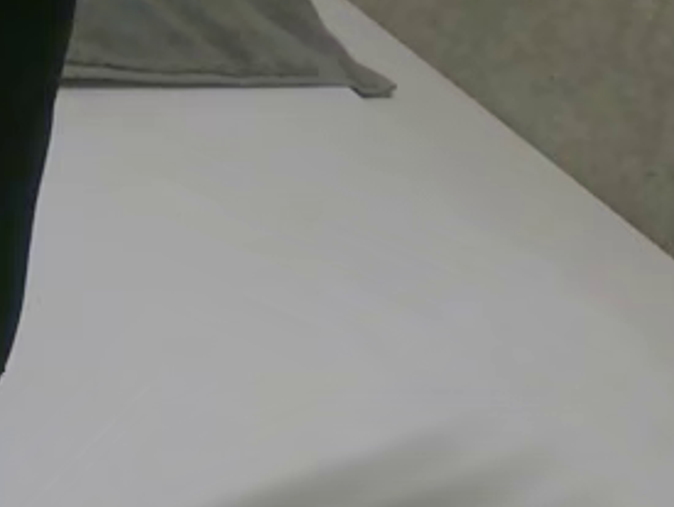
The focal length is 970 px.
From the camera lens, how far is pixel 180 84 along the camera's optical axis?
0.51 meters

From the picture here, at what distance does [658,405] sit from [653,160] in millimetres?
288

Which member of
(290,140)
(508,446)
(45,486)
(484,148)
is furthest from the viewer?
(484,148)

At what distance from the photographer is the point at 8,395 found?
0.888 ft

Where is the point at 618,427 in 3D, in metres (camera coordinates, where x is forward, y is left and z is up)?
(0.410, -0.124, -0.076)

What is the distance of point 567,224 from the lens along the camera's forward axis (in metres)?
0.62

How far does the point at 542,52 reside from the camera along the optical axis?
2.431 feet

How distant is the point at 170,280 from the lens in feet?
1.15

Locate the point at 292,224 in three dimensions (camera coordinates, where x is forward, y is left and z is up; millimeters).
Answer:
(434, 18, 12)

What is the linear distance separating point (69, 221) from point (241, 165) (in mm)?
119

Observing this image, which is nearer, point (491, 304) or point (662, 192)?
point (491, 304)

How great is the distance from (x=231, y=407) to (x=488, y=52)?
1.754 feet

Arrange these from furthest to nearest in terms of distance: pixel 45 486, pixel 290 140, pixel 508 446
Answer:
pixel 290 140, pixel 508 446, pixel 45 486

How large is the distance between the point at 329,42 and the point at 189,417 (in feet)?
1.44

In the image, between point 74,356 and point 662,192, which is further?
point 662,192

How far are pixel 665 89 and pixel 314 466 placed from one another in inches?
19.14

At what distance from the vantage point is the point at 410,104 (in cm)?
68.6

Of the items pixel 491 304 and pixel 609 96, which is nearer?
pixel 491 304

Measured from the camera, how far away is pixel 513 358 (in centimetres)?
41.9

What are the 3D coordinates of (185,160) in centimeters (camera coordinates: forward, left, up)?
(43.8, 6.5, 4.0)

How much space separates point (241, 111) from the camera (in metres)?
0.52

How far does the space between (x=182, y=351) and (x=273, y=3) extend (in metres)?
0.42

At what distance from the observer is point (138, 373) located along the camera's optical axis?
30.1 centimetres
